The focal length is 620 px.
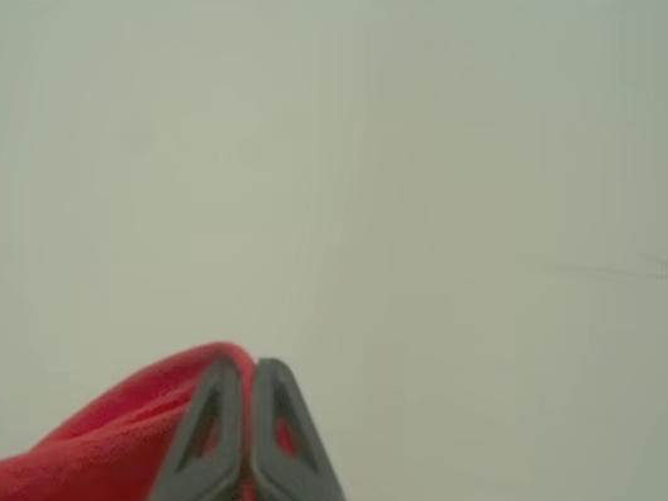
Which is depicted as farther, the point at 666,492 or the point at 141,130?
the point at 141,130

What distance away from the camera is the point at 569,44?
46.3 cm

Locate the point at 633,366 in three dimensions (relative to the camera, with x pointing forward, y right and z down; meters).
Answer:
(0.436, 0.202, 0.080)

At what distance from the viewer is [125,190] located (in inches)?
18.93

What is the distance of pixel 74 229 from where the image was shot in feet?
1.581

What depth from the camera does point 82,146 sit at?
487 mm

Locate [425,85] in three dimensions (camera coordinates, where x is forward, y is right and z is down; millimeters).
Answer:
(470, 64, -118)

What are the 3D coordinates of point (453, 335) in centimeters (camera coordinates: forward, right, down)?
(45.5, 8.5, 6.3)

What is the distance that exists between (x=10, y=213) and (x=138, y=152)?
120mm

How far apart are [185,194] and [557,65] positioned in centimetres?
28.3

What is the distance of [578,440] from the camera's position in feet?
1.437

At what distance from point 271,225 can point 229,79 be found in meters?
0.117

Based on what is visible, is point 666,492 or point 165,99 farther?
point 165,99

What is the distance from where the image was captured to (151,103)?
0.486 metres

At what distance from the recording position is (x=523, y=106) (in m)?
0.462

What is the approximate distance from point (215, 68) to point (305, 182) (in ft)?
0.372

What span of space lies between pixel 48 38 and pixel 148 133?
0.120 m

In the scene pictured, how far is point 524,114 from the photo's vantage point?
0.461 m

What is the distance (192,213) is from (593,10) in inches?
12.56

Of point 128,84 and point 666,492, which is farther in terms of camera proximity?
point 128,84

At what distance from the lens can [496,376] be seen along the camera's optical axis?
1.473 ft
